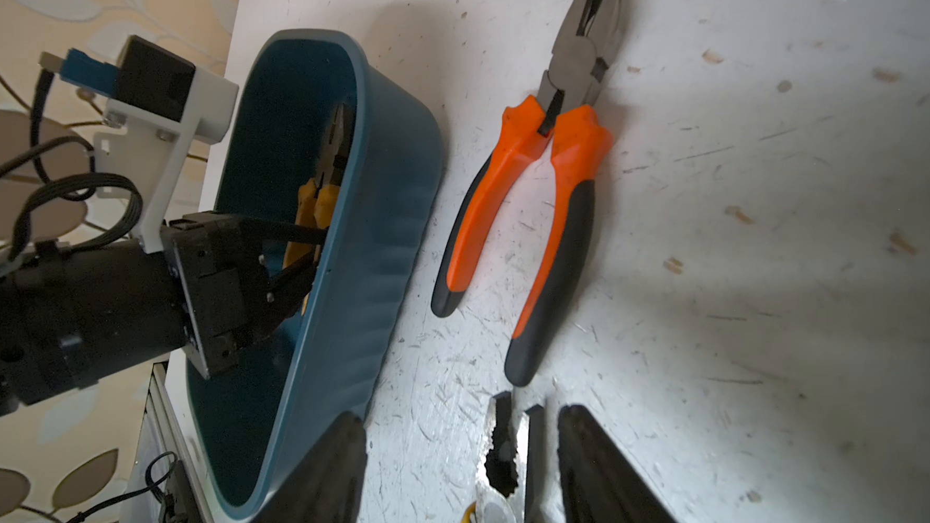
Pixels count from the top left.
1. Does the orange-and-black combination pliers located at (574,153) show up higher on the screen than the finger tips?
Yes
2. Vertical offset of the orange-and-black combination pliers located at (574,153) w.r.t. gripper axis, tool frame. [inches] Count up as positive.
+2.1
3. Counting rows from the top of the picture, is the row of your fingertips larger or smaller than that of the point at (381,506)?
Smaller
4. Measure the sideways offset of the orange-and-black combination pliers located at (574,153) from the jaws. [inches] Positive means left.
-1.7
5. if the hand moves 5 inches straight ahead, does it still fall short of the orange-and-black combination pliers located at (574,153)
No
